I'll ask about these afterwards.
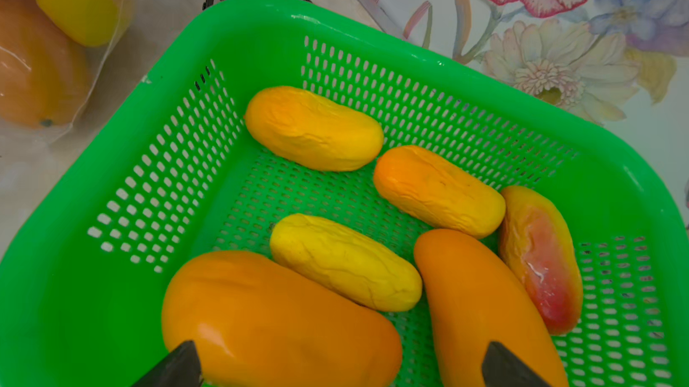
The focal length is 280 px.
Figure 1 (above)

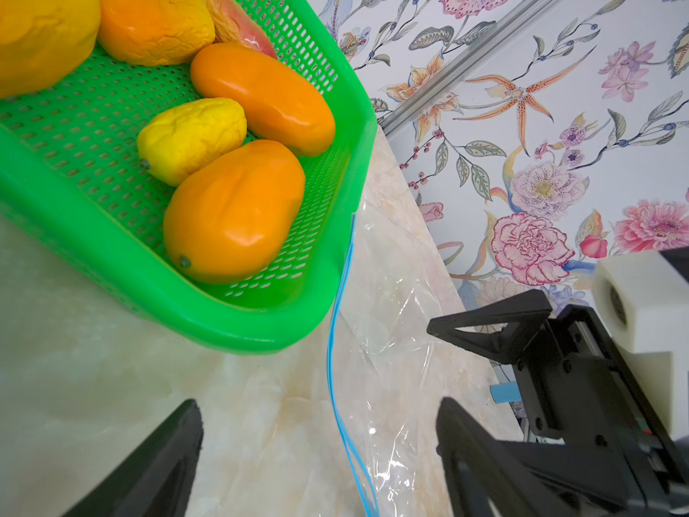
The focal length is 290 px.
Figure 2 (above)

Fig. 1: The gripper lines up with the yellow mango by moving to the left.
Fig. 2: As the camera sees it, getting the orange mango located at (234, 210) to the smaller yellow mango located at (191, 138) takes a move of 35 mm to the left, 46 mm up and 24 mm forward.
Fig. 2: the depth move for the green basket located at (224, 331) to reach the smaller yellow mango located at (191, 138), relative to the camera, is farther
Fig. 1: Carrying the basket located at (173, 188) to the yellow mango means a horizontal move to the right in the frame.
